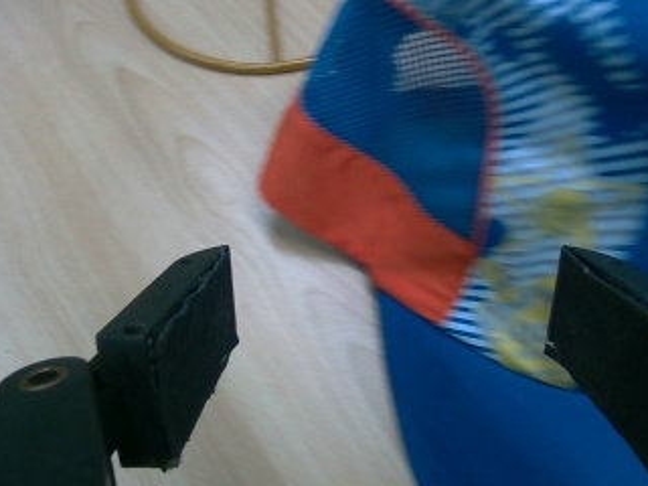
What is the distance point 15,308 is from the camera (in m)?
0.17

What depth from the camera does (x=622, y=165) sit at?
0.367ft

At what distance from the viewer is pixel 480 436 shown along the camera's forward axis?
0.458 ft

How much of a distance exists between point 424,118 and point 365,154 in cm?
2.6

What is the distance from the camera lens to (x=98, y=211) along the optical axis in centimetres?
19.4

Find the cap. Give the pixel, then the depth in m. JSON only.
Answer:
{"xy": [576, 183], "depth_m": 0.119}

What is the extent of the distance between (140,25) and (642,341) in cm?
26.6

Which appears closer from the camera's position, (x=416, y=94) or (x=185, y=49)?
(x=416, y=94)

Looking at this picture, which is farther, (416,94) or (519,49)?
(416,94)

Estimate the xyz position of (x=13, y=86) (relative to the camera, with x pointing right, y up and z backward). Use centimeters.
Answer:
(-15.1, 7.7, -22.5)

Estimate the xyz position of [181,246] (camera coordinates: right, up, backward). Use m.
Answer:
(-0.059, -0.001, -0.187)

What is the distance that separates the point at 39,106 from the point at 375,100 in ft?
0.56

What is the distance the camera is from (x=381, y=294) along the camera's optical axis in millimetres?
168

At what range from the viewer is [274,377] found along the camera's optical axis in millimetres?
163

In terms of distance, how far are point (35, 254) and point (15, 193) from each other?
0.109 feet

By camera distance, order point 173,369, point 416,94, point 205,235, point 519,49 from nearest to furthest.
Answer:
point 173,369 → point 519,49 → point 416,94 → point 205,235

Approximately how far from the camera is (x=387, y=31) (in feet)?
0.43

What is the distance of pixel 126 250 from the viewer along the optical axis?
186 millimetres
